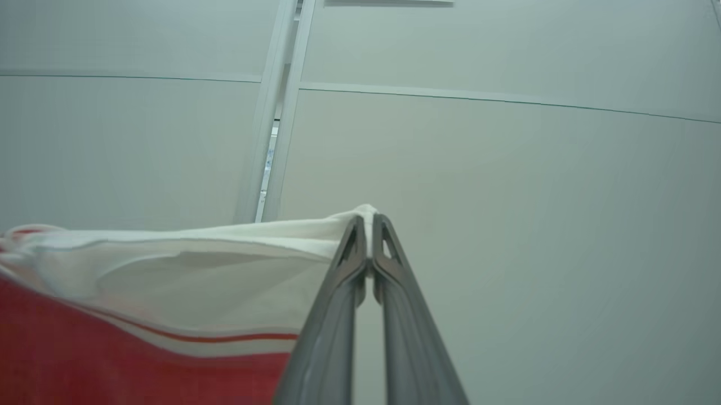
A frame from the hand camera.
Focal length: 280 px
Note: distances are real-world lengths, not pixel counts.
How far are the spot at pixel x=414, y=45 and the spot at pixel x=293, y=111 from each other? -> About 30.4 cm
Measure the spot at pixel x=430, y=184 to the spot at pixel x=507, y=377, straight line. -> About 35.9 cm
What is the distance between the camera and the spot at pixel x=545, y=298? -> About 48.9 cm
Tell me how far it is between the spot at pixel x=58, y=62 and the spot at pixel x=631, y=116. -> About 125.8 cm
